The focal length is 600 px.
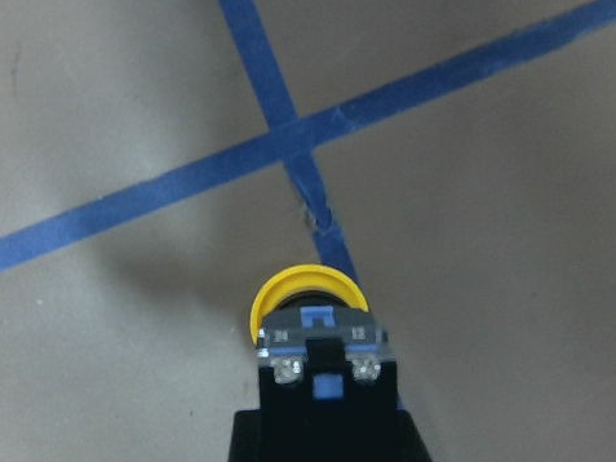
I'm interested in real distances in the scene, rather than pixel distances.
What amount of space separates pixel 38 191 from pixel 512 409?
7.13 inches

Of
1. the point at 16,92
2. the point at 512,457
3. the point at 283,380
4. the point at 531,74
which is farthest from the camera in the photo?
the point at 512,457

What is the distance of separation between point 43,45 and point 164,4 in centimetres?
3.9

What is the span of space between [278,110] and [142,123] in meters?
0.04

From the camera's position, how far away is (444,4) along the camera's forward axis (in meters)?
0.19

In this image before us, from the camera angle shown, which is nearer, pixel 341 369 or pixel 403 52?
pixel 341 369

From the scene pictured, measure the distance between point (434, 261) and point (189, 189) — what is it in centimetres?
8.6

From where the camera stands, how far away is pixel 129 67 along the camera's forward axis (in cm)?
18.1

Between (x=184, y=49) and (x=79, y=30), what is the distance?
3.2cm

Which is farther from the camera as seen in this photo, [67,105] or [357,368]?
[67,105]

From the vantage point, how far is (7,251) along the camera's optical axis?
0.612 ft

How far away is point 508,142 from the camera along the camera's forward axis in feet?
0.67

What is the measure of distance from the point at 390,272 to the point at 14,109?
0.13 metres

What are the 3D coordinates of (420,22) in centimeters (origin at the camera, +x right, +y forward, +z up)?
(3.5, 19.1, 6.6)

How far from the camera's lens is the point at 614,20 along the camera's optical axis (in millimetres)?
200

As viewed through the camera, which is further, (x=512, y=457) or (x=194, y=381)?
(x=512, y=457)

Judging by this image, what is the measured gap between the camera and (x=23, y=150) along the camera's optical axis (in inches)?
7.15

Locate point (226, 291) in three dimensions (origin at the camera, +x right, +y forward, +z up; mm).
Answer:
(-27, 199, -20)

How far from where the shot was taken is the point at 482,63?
0.20m

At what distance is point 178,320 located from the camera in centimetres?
19.9

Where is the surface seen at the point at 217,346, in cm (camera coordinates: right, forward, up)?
(-3.1, 20.2, -3.9)

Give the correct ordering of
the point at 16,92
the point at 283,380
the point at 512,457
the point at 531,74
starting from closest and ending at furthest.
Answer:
1. the point at 283,380
2. the point at 16,92
3. the point at 531,74
4. the point at 512,457

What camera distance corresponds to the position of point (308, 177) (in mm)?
196
